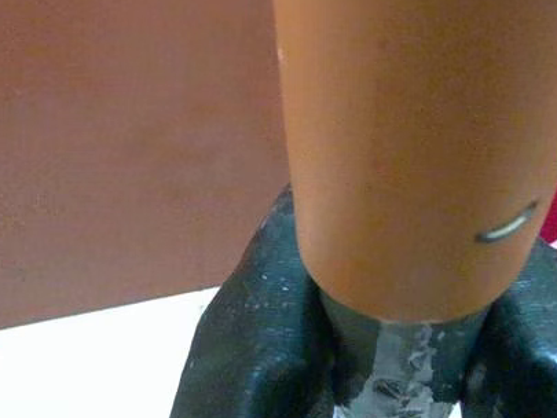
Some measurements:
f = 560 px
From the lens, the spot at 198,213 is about 36.4 in away.
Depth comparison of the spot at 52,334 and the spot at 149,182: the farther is the spot at 52,334.
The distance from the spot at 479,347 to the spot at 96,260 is 37.7 in.
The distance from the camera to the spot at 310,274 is 2.5 in.
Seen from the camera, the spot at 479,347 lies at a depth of 2.7 in.
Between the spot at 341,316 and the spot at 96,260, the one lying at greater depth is the spot at 96,260.
